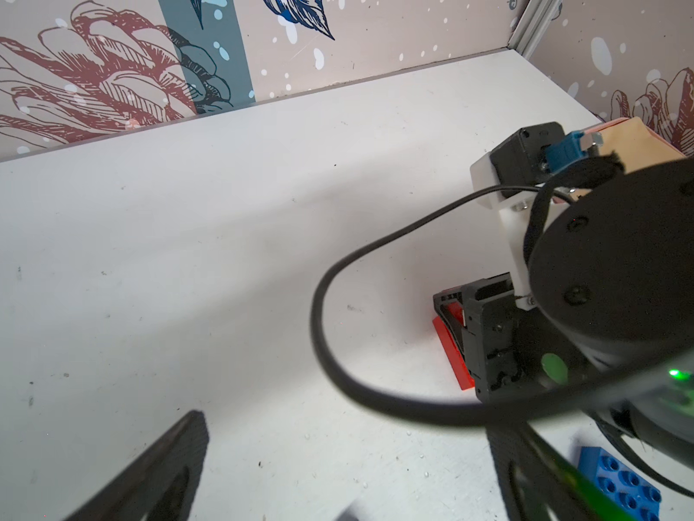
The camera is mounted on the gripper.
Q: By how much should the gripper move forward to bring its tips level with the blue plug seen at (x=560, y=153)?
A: 97 mm.
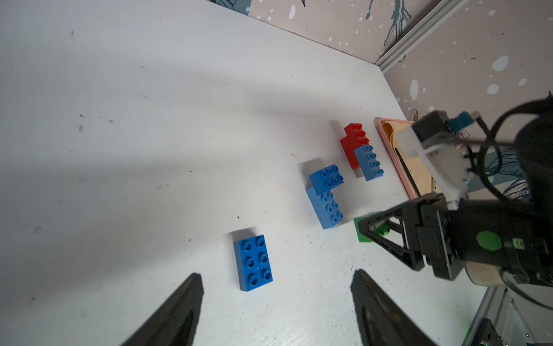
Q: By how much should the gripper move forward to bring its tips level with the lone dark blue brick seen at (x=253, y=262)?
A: 83 mm.
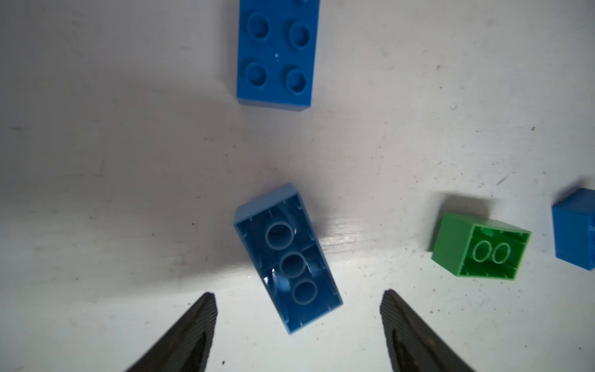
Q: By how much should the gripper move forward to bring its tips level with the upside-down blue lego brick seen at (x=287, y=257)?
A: 17 mm.
